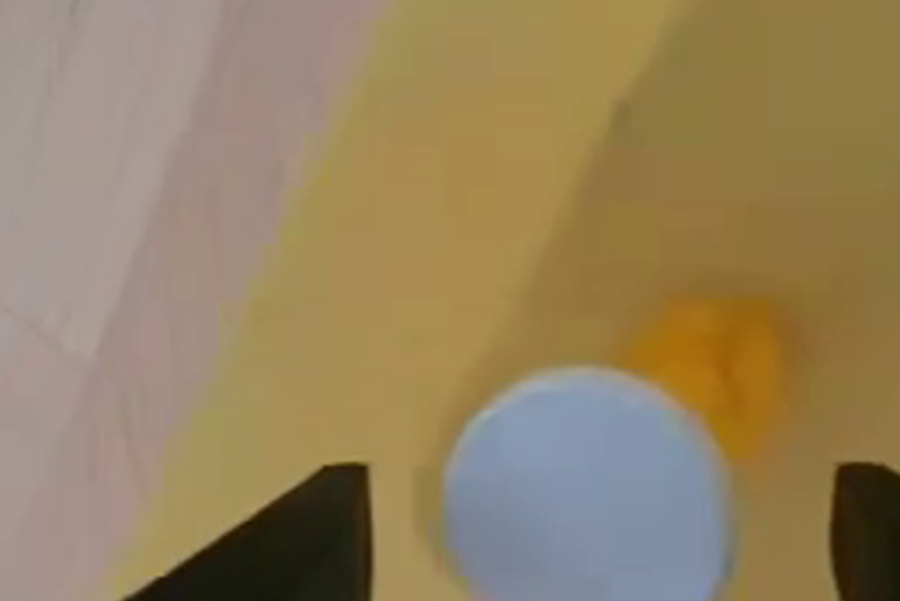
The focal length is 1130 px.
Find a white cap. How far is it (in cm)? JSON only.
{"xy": [585, 474], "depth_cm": 9.7}
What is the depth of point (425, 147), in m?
0.164
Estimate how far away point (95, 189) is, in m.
0.185
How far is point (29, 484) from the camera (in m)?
0.202
